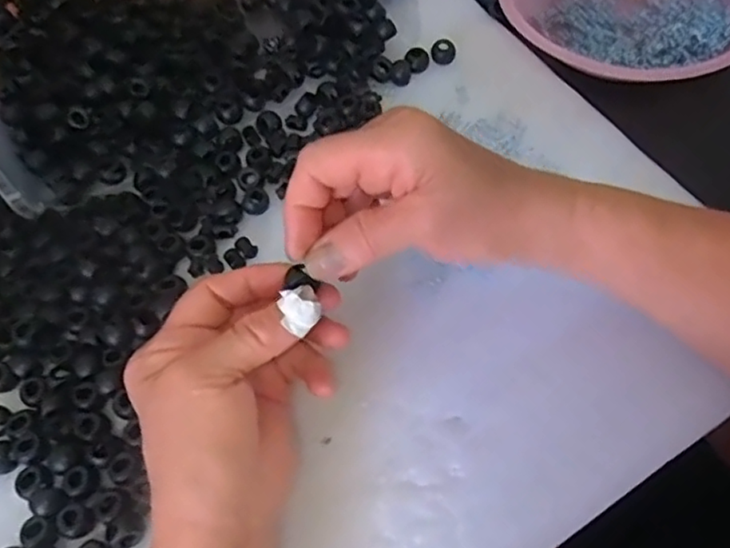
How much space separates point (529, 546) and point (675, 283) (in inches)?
5.62

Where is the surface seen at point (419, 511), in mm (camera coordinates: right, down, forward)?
(27, 117, 308)

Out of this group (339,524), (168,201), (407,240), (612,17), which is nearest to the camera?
(407,240)

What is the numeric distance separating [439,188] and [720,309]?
144 millimetres

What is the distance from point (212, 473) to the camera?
0.258m

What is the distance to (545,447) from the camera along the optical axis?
0.320 m

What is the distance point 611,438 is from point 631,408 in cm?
1.9

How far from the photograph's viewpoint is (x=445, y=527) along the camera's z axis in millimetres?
302

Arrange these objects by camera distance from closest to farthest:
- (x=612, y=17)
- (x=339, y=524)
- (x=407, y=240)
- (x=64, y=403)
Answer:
(x=407, y=240) → (x=339, y=524) → (x=64, y=403) → (x=612, y=17)

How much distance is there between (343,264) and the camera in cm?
28.8

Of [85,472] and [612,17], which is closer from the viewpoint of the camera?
[85,472]

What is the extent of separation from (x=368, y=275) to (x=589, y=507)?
16.5 centimetres

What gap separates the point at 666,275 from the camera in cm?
28.0

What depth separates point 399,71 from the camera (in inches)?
17.36

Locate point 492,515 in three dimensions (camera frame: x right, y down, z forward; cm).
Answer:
(6.3, 11.9, 30.4)

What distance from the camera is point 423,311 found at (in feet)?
1.152

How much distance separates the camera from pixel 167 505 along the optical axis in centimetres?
26.2

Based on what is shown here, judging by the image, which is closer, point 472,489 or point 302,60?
point 472,489

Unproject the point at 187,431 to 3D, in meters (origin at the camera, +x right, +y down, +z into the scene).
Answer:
(-0.072, 0.065, 0.263)

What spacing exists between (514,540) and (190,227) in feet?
0.859

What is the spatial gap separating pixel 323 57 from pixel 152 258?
18.4cm

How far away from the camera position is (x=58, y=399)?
0.353 m

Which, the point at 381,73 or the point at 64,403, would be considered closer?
the point at 64,403
